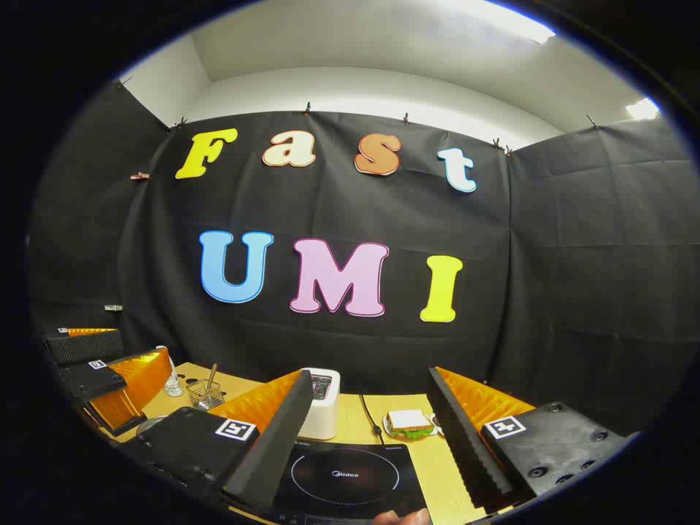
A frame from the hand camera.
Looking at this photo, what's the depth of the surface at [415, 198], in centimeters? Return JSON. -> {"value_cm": 97.2}
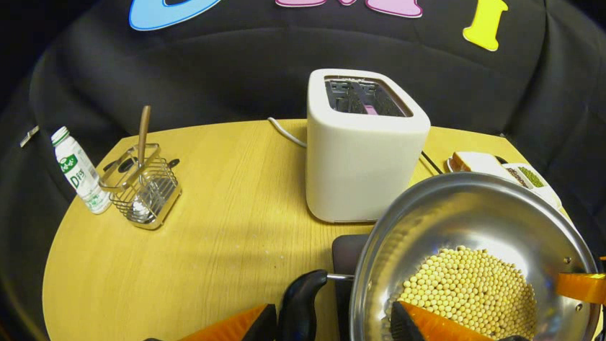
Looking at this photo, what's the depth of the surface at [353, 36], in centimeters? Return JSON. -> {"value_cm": 45.4}
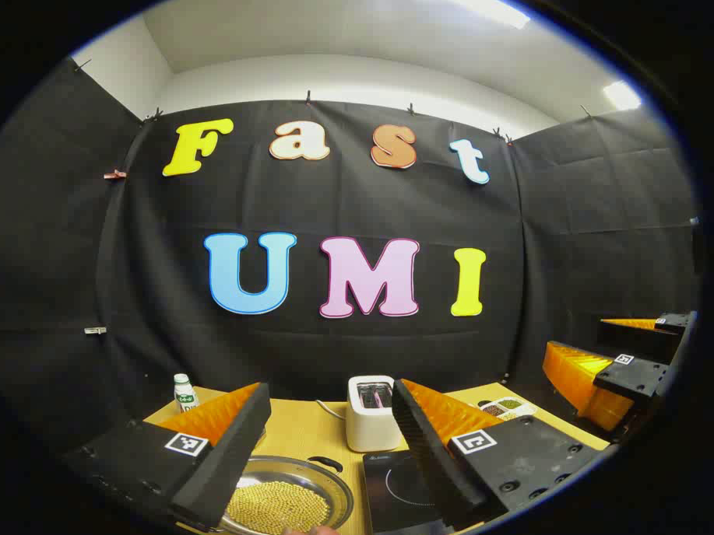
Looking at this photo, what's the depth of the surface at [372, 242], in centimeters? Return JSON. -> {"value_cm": 85.3}
